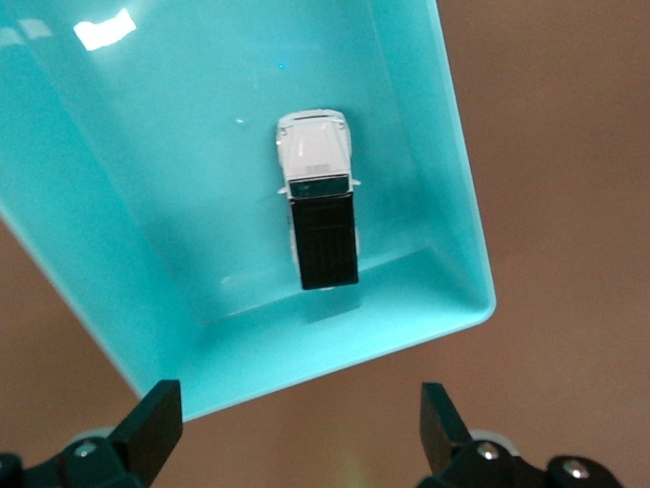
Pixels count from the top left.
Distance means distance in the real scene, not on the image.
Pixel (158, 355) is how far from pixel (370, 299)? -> Estimated: 16.5 centimeters.
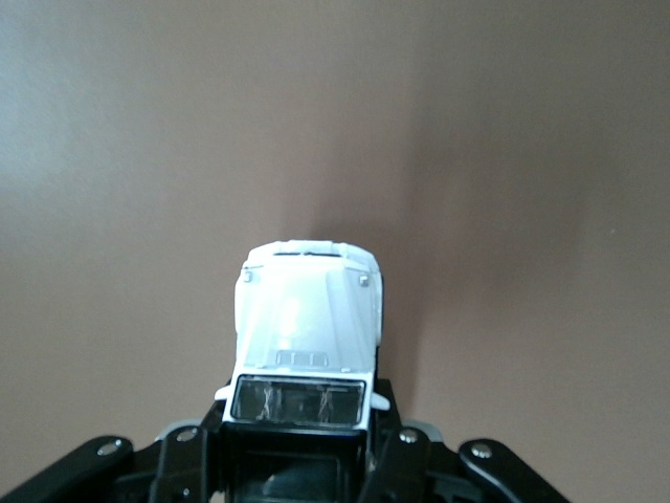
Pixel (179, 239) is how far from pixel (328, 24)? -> Estimated: 13.7 centimeters.
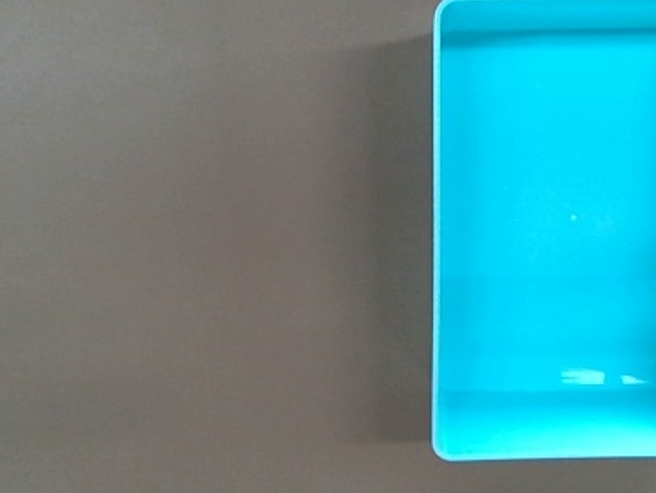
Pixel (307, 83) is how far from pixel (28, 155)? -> Estimated: 23.7 centimeters.
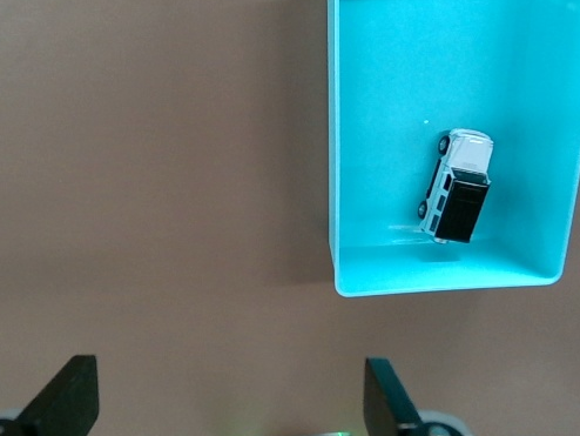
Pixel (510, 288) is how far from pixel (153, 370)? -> Estimated: 49.5 centimeters.
